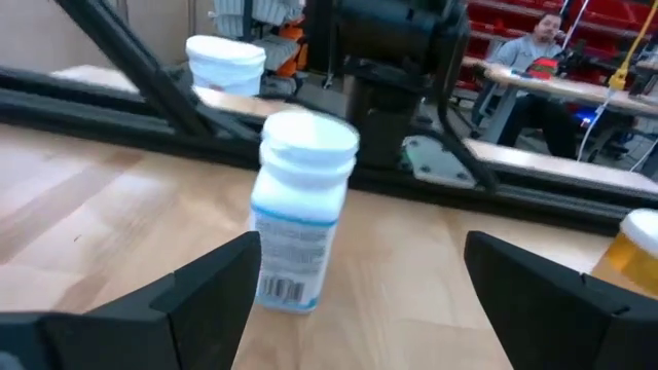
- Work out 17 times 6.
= 102
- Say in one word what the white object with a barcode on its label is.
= Bottle
- Where along the depth axis is the spot at pixel column 31, row 185, counting from the camera? Answer in centimeters. Just the number.
= 20.0
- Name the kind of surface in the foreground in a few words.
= A light wooden tabletop
- The spot at pixel column 410, row 336: less than 20 centimeters from camera? Return a boolean.
= true
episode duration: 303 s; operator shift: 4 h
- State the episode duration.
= 303 s
- Of the spot at pixel column 256, row 320 and the white medicine bottle at column 299, row 210, which one is farther from the camera?
= spot at pixel column 256, row 320
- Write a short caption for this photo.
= Robot gripper facing a white bottle
